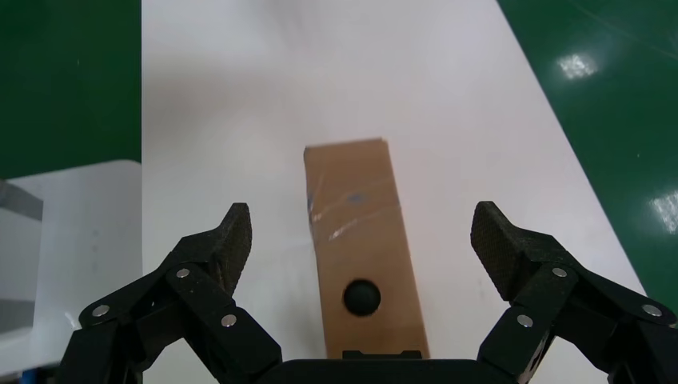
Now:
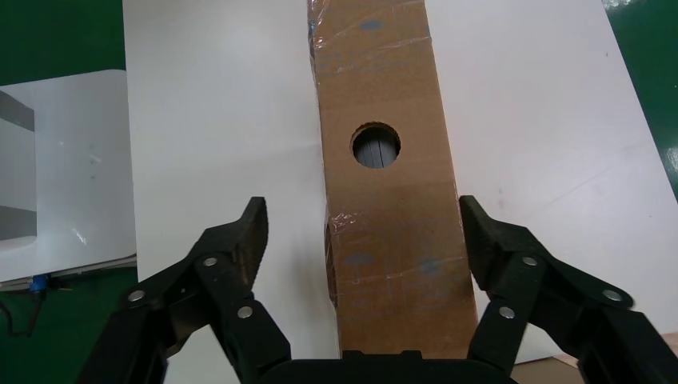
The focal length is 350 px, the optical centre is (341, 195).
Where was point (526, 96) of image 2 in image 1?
[496, 190]
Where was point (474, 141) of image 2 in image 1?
[454, 233]
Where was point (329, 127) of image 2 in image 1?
[325, 283]
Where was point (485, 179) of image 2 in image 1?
[467, 268]
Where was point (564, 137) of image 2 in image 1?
[534, 226]
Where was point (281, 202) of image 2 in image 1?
[280, 297]
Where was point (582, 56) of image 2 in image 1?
[541, 154]
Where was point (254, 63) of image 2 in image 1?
[255, 169]
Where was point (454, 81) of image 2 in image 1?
[432, 179]
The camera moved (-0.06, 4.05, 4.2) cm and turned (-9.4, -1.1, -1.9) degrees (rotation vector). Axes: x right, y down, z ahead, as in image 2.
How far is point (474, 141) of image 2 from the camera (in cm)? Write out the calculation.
Same point in image 1: (454, 233)
Lens distortion: small
Without the rotation = (454, 233) rotated by (9.4, 1.1, 1.9) degrees = (460, 179)
Parallax in y = 179 − 141 = 38 px
Pixels from centre = 179 − 195 = -16 px
Depth = (focal length × move down − pixels from centre × move ahead) ÷ parallax = (350 × 4.05 − (-16) × 4.2) ÷ 38 = (1417.5 − (-67.2)) ÷ 38 = 1484.7 ÷ 38 = 39.1 cm
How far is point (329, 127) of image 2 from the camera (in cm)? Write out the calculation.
Same point in image 1: (325, 283)
Lens distortion: small
Without the rotation = (325, 283) rotated by (9.4, 1.1, 1.9) degrees = (330, 223)
Parallax in y = 223 − 127 = 96 px
Pixels from centre = 223 − 195 = 28 px
Depth = (focal length × move down − pixels from centre × move ahead) ÷ parallax = (350 × 4.05 − 28 × 4.2) ÷ 96 = (1417.5 − 117.6) ÷ 96 = 1299.9 ÷ 96 = 13.5 cm
